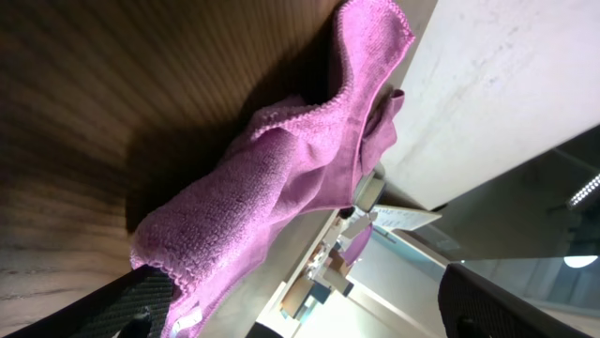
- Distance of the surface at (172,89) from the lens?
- Estimated at 9.6 cm.
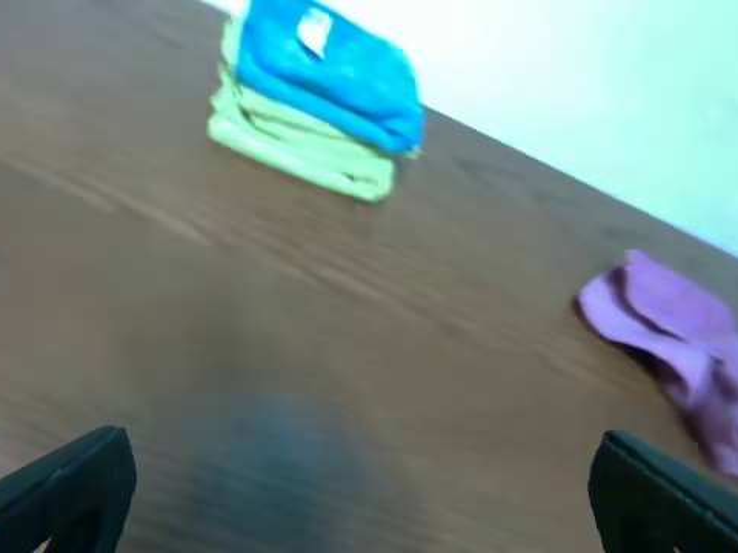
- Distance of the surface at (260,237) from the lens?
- Estimated at 33.1 cm.
